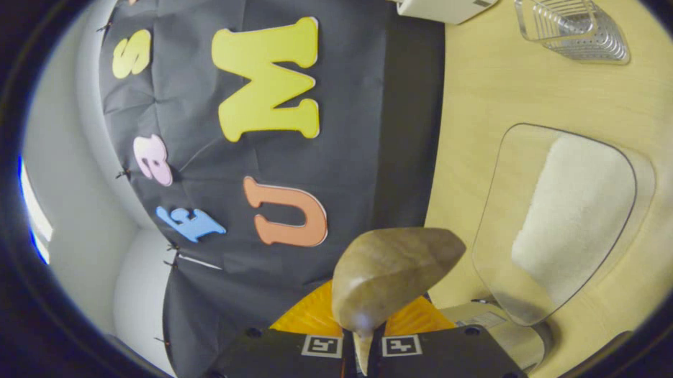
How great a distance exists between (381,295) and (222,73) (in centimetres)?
66.4

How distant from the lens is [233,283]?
0.92 meters

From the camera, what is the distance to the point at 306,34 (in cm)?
44.9

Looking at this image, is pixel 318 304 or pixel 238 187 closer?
pixel 318 304

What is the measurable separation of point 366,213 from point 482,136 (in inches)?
17.74

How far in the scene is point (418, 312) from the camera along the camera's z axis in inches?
3.61

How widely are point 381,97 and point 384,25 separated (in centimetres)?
21.8

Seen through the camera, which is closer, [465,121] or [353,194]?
[465,121]

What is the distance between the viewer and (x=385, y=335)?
77mm

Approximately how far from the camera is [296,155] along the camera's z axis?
25.98 inches

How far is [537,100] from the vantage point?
0.25m

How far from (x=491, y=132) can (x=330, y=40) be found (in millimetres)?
434

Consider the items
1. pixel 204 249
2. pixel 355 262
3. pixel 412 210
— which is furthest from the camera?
pixel 204 249

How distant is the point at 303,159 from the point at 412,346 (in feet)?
2.08

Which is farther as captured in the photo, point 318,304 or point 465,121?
point 465,121

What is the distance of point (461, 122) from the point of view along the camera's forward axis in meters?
0.51

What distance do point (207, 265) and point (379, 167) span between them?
0.93 m

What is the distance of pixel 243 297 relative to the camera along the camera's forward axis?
896mm

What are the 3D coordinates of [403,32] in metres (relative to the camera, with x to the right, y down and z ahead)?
(0.154, -0.440, 0.448)

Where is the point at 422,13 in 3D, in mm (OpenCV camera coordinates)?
(175, -438, 354)

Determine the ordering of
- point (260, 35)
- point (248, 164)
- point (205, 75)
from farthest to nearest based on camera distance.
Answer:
point (248, 164), point (205, 75), point (260, 35)

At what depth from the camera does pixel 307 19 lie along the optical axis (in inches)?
16.60

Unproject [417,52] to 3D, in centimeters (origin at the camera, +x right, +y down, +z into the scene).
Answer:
(19.5, -39.6, 48.2)
